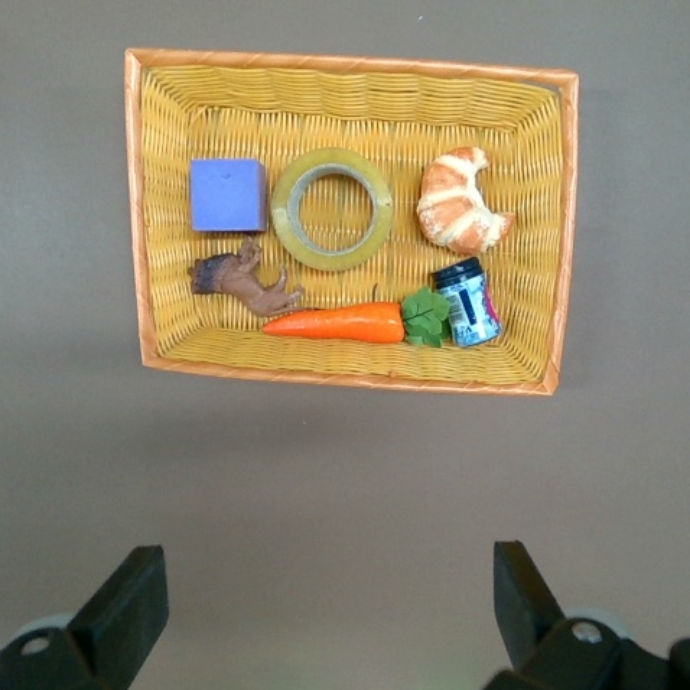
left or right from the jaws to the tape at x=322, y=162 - Left
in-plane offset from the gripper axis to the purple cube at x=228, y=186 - Left: 0.110 m / up: 0.164 m
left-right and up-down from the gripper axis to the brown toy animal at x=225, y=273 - Left: 0.123 m / up: 0.088 m
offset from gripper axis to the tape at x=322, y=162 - Left: 0.027 m / up: 0.187 m
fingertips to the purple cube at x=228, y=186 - 0.405 m
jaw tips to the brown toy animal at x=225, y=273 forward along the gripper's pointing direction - 0.388 m
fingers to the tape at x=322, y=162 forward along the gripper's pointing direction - 0.362 m
